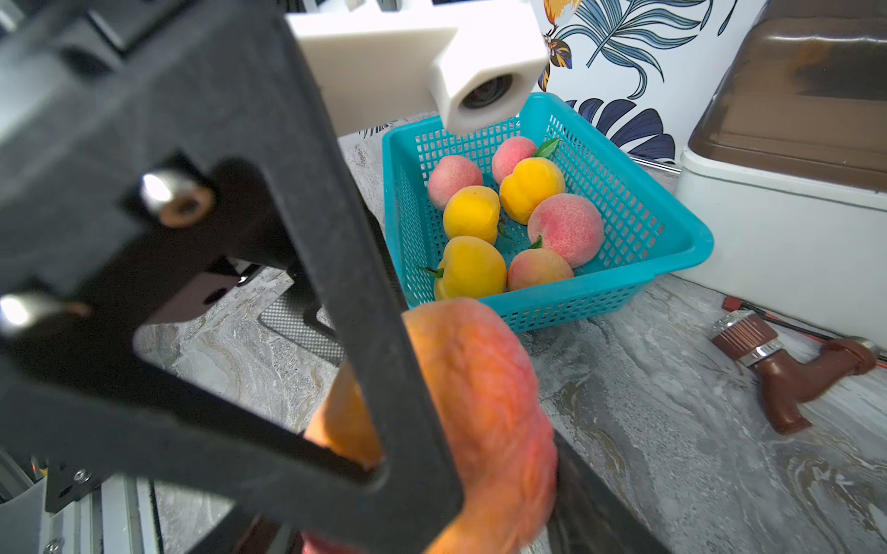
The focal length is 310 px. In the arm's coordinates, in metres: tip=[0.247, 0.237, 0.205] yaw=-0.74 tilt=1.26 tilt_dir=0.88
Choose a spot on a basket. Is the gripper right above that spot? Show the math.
Basket: at (657, 241)
Going straight down, the gripper lands at: (470, 541)
Error right in the image ≈ 0.190 m
Error up in the image ≈ 0.186 m
Image right, in the arm's axes = (cos(yaw), sin(yaw)) = (cos(-0.74), sin(-0.74)) = (0.738, -0.674)
Image up, in the arm's axes = (-sin(yaw), cos(yaw)) = (0.674, 0.738)
Move = error right × image right + error up × image up = 0.190 × (0.738, -0.674) + 0.186 × (0.674, 0.738) = (0.266, 0.009) m
Target = tip + move = (0.247, 0.237) + (0.266, 0.009) = (0.513, 0.246) m
Length of the move = √(0.266² + 0.009²) = 0.266 m
Lined up (within 0.02 m)? 0.266 ≥ 0.02, so no
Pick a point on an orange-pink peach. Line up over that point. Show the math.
Orange-pink peach: at (565, 220)
Going straight down, the gripper lands at: (470, 541)
Error right in the image ≈ 0.125 m
Error up in the image ≈ 0.236 m
Image right, in the arm's axes = (cos(yaw), sin(yaw)) = (cos(-0.74), sin(-0.74)) = (0.738, -0.674)
Image up, in the arm's axes = (-sin(yaw), cos(yaw)) = (0.674, 0.738)
Move = error right × image right + error up × image up = 0.125 × (0.738, -0.674) + 0.236 × (0.674, 0.738) = (0.251, 0.090) m
Target = tip + move = (0.247, 0.237) + (0.251, 0.090) = (0.498, 0.327) m
Length of the move = √(0.251² + 0.090²) = 0.267 m
Lined up already (within 0.02 m)? 0.267 ≥ 0.02, so no
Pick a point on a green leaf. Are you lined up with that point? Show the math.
Green leaf: at (549, 145)
Going straight down, the gripper lands at: (470, 541)
Error right in the image ≈ 0.147 m
Error up in the image ≈ 0.382 m
Image right, in the arm's axes = (cos(yaw), sin(yaw)) = (cos(-0.74), sin(-0.74)) = (0.738, -0.674)
Image up, in the arm's axes = (-sin(yaw), cos(yaw)) = (0.674, 0.738)
Move = error right × image right + error up × image up = 0.147 × (0.738, -0.674) + 0.382 × (0.674, 0.738) = (0.366, 0.183) m
Target = tip + move = (0.247, 0.237) + (0.366, 0.183) = (0.613, 0.420) m
Length of the move = √(0.366² + 0.183²) = 0.409 m
Lined up (within 0.02 m)? 0.409 ≥ 0.02, so no
